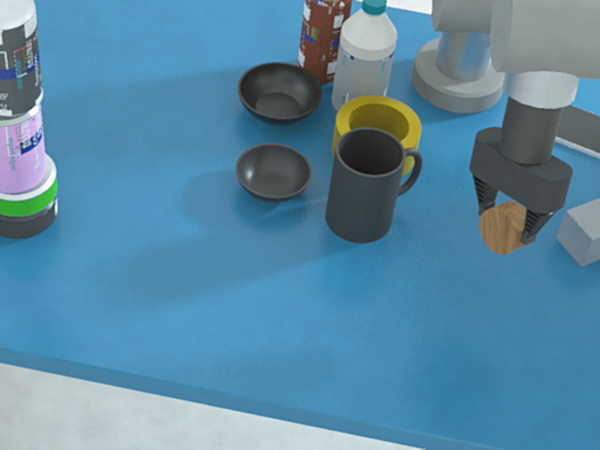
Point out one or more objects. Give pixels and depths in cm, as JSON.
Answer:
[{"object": "bottle", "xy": [365, 54], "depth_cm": 150.0}, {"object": "bowl", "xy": [279, 93], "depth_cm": 159.3}]

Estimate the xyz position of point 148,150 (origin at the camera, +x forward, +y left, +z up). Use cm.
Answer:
(150.7, 18.7, 9.2)

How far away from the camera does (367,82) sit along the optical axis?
1.534 metres

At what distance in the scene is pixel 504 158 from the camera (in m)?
1.244

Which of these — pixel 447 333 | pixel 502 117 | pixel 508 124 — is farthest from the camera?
pixel 502 117

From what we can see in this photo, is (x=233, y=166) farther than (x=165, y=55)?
No

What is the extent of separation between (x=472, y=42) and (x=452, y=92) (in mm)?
72

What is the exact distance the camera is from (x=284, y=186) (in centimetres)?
148.2

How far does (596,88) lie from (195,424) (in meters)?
0.883

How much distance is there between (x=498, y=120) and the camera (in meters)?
1.602

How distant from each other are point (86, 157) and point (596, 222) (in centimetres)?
61.5

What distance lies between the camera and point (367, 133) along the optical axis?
4.624ft

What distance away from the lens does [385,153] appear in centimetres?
142.2

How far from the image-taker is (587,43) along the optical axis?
44.66 inches

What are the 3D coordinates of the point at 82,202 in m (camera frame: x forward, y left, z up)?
(1.440, 0.257, 0.027)

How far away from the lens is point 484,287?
4.618ft

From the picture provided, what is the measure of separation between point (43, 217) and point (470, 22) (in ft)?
1.870

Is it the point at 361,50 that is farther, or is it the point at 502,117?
the point at 502,117
